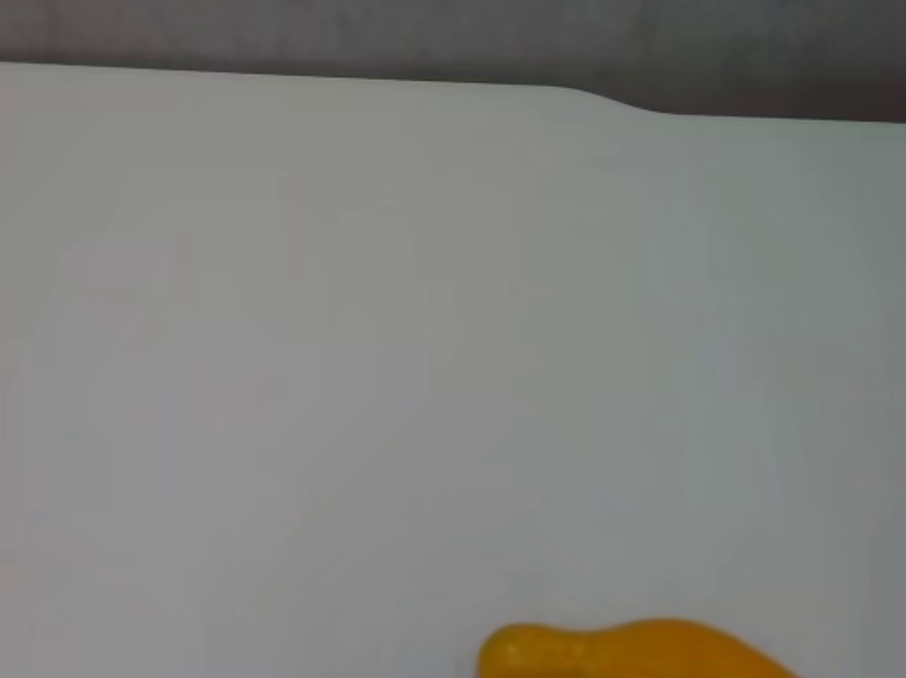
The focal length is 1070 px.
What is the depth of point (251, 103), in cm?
51.6
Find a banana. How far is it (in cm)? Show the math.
Location: (633, 654)
Edge pixels: (481, 647), (755, 647)
Span in pixels = 755 - 481 = 274 px
True span ≈ 6.7 cm
Depth = focal length · true span / span in pixels = 1070 · 6.7 / 274 = 26.2 cm
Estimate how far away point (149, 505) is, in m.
0.320
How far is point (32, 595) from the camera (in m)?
0.293
